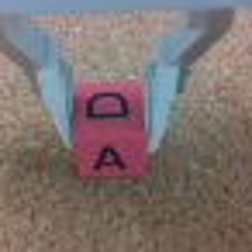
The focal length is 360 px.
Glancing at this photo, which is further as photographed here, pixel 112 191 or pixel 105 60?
pixel 105 60

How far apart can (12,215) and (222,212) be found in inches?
4.08

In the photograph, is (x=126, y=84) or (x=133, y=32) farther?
(x=133, y=32)

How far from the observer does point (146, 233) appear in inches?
6.84

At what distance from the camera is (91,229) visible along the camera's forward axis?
175 millimetres

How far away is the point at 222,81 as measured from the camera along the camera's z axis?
0.762 feet

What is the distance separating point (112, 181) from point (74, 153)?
0.027 m

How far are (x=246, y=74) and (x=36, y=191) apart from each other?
14.9 cm

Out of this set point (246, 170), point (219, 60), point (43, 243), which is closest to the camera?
point (43, 243)

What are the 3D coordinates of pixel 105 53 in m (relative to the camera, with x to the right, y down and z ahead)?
(-0.014, -0.050, 0.248)

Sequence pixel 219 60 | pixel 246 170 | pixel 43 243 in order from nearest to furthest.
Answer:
1. pixel 43 243
2. pixel 246 170
3. pixel 219 60

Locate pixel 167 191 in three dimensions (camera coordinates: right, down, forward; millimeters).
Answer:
(21, 34, 186)

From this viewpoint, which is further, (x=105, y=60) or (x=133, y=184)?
(x=105, y=60)

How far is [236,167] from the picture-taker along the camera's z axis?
195 mm

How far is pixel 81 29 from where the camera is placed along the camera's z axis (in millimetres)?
263

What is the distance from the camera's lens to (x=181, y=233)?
17.4 cm

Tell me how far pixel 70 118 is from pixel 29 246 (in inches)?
2.49

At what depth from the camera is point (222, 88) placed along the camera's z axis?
0.750ft

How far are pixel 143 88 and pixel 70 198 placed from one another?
6.8 centimetres

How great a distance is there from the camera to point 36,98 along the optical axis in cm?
22.4

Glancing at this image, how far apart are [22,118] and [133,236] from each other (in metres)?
0.096

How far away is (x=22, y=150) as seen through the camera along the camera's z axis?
0.662ft

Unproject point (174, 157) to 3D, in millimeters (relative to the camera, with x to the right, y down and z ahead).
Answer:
(26, 17, 199)
